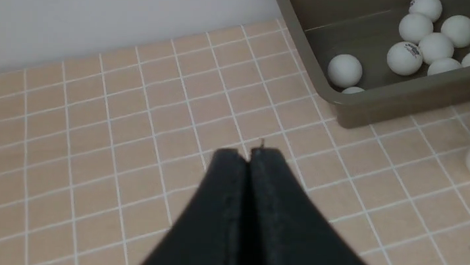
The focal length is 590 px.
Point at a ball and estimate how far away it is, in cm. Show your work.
Pixel: (403, 55)
Edge pixels: (386, 58), (422, 58)
Span in the image = 422 − 386 = 36 px
Actual span ≈ 4.0 cm
Distance from the camera = focal length × actual span ÷ span in the image = 590 × 4.0 ÷ 36 = 65.6 cm
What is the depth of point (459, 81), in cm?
60.0
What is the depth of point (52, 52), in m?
0.791
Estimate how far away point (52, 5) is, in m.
0.734
